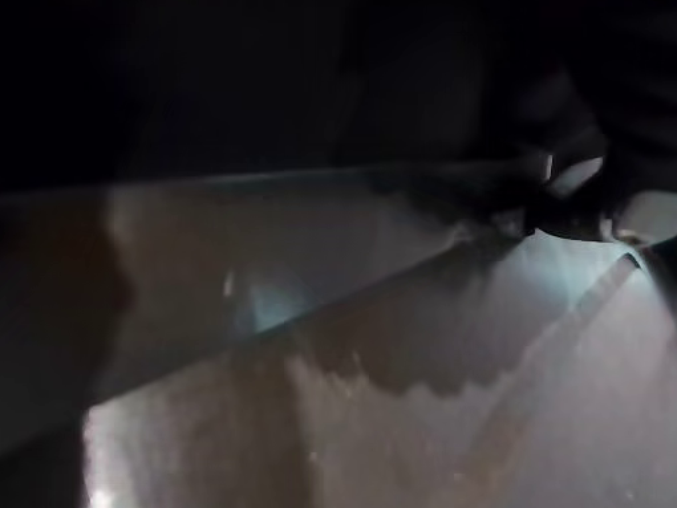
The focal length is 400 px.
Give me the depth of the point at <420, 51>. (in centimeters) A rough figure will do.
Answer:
6 cm
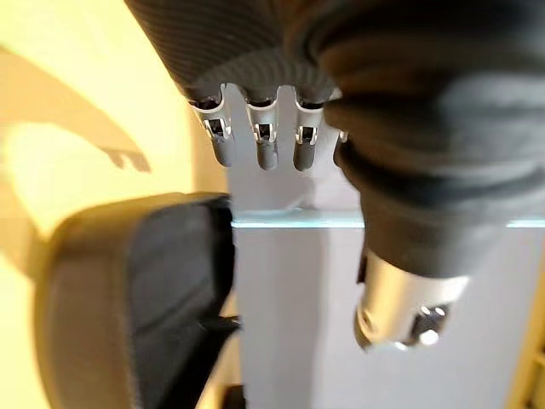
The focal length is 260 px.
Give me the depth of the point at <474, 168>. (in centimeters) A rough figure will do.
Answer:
5 cm
